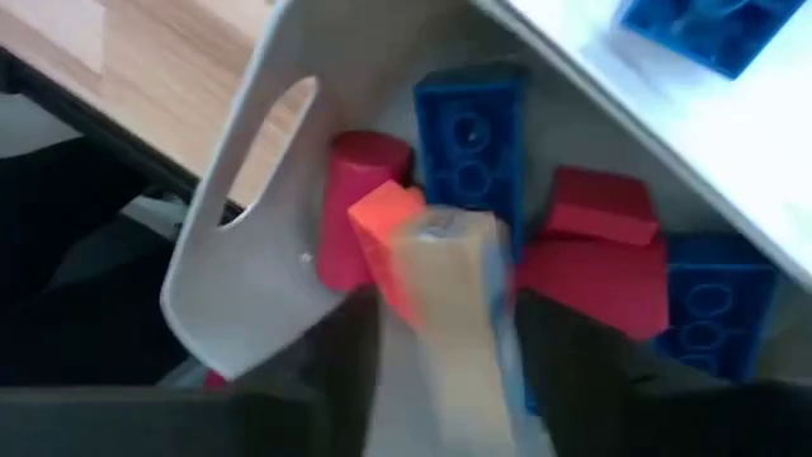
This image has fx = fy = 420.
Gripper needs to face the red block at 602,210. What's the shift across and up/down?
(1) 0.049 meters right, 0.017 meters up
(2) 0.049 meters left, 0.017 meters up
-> 1
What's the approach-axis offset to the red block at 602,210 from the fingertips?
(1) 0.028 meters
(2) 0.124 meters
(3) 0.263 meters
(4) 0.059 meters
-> 1
